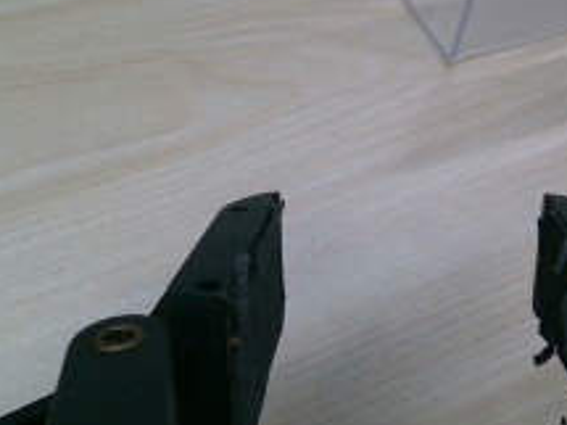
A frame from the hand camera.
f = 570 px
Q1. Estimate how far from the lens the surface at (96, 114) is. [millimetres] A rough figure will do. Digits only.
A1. 165

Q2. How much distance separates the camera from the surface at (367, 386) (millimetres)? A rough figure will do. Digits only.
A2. 125

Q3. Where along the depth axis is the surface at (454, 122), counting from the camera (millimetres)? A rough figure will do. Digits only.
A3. 163

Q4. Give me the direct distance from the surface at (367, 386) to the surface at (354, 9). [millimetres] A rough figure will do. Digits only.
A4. 123

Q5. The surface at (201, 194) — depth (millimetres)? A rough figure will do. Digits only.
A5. 152

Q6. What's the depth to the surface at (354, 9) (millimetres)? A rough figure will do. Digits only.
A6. 188

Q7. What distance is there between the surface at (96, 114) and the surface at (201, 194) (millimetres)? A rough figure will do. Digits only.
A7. 40

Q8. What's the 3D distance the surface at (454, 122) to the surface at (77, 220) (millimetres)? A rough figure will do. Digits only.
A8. 105

